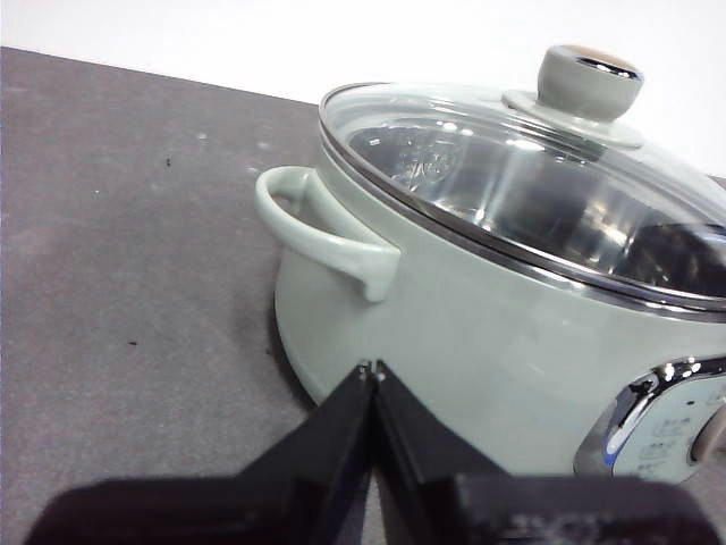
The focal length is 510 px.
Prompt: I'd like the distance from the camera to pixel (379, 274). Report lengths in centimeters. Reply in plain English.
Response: Pixel (379, 274) is at a depth of 19.6 centimetres.

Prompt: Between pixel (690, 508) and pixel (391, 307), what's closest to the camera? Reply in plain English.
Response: Of pixel (690, 508) and pixel (391, 307), the shallower in depth is pixel (690, 508).

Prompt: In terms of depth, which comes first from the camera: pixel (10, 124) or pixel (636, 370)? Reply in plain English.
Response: Checking pixel (10, 124) against pixel (636, 370), the one with less depth is pixel (636, 370).

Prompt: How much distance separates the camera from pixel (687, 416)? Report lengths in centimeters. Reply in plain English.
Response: Pixel (687, 416) is at a depth of 20.3 centimetres.

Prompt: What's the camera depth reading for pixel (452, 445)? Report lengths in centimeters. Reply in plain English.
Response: Pixel (452, 445) is at a depth of 8.8 centimetres.

